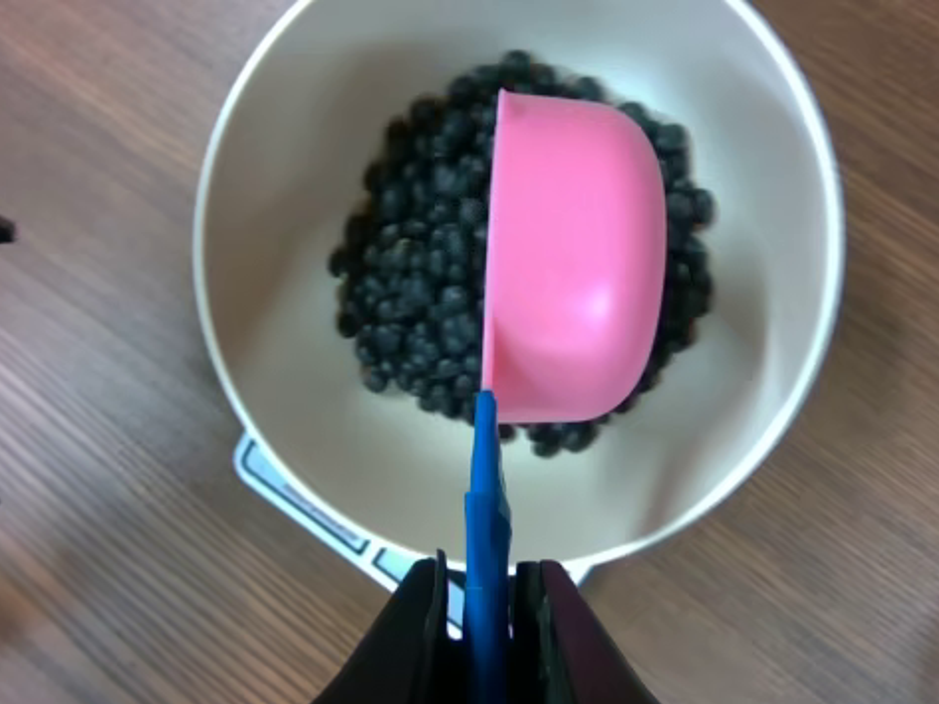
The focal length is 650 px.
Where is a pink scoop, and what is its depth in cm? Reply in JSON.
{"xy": [574, 264], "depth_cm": 14.3}
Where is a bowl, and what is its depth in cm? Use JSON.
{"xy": [685, 56], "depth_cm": 17.3}
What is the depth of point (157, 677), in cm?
32.8
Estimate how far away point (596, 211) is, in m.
0.144
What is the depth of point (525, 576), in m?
0.089
